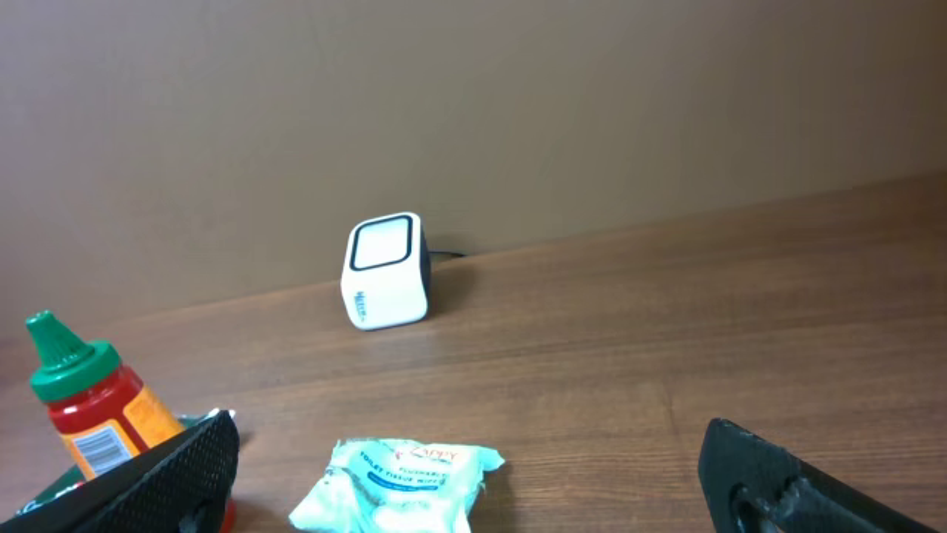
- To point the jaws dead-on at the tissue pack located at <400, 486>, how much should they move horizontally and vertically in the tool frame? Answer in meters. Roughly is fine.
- 0.04 meters to the left, then 0.17 meters down
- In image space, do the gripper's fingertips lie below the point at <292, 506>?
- no
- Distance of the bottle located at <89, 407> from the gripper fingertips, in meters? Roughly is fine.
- 0.27 meters
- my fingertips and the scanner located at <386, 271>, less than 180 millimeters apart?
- no
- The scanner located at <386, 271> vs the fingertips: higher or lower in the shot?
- higher
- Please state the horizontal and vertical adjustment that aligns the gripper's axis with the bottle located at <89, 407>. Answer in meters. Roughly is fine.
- 0.21 meters to the left, then 0.11 meters down
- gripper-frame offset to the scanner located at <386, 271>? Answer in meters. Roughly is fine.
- 0.09 meters to the left, then 0.15 meters down, then 0.39 meters forward
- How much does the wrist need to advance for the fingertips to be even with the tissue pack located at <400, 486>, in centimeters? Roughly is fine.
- 14 centimeters
